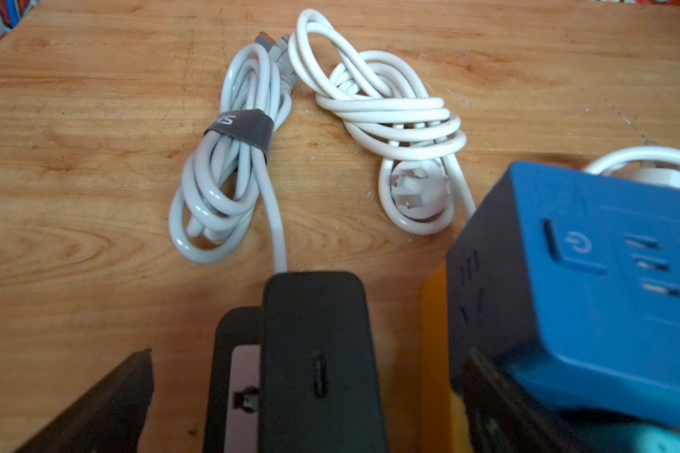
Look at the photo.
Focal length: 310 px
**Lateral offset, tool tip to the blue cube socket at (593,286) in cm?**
7.3 to the right

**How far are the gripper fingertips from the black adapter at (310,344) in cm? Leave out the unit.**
2.6

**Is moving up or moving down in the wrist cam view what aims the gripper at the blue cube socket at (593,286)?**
up

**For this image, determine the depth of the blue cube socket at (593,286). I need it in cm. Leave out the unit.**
7.7

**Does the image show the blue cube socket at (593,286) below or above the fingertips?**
above

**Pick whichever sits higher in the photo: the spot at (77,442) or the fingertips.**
the fingertips

